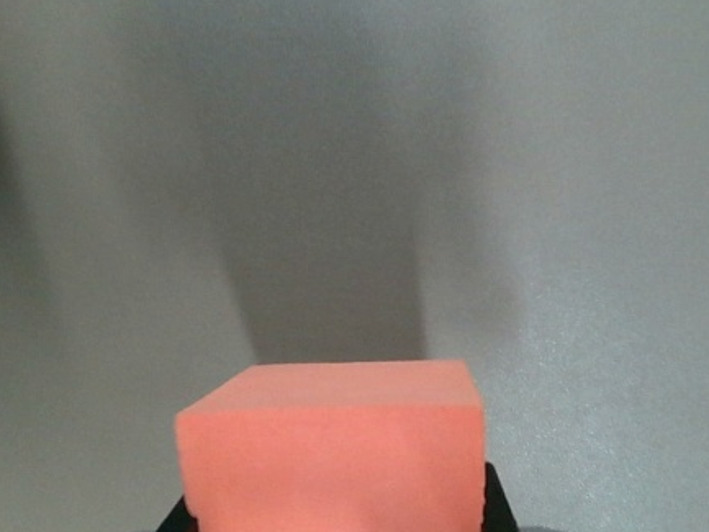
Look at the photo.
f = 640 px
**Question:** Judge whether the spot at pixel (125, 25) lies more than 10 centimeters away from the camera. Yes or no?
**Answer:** yes

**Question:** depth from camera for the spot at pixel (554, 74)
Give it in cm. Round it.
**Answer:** Looks like 23 centimeters.

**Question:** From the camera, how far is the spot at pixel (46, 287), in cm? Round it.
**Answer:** Approximately 26 centimeters.

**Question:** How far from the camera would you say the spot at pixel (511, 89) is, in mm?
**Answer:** It's about 231 millimeters away.

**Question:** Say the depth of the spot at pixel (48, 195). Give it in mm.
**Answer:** Around 258 millimeters.

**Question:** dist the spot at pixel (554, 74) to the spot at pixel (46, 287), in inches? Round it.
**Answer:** About 9 inches.

